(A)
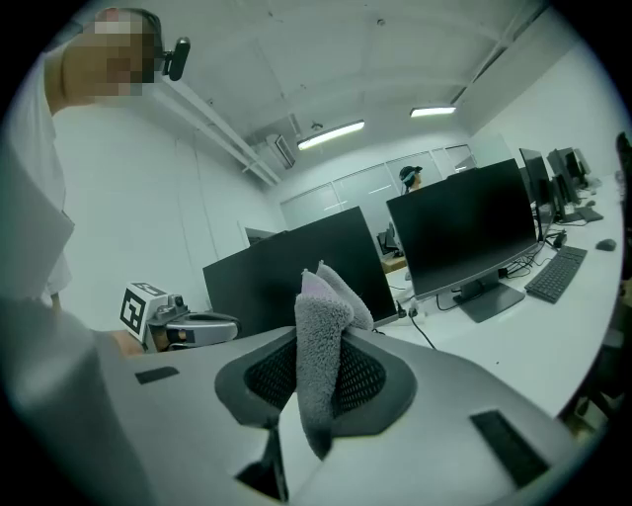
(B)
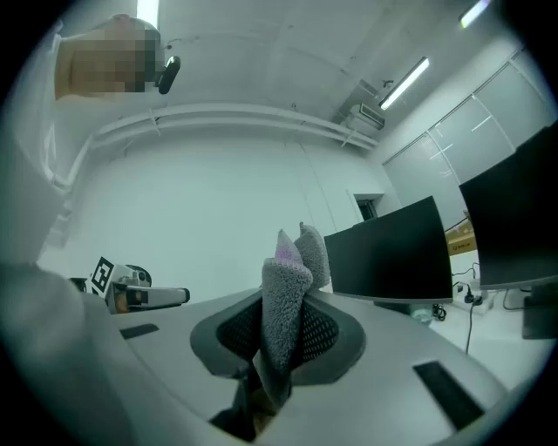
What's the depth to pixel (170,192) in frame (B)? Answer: 1173 mm.
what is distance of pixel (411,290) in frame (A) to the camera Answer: 686 mm.
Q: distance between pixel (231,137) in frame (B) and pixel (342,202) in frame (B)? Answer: 1902 mm.
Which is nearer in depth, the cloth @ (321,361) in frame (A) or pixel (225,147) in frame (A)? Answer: The cloth @ (321,361) in frame (A).
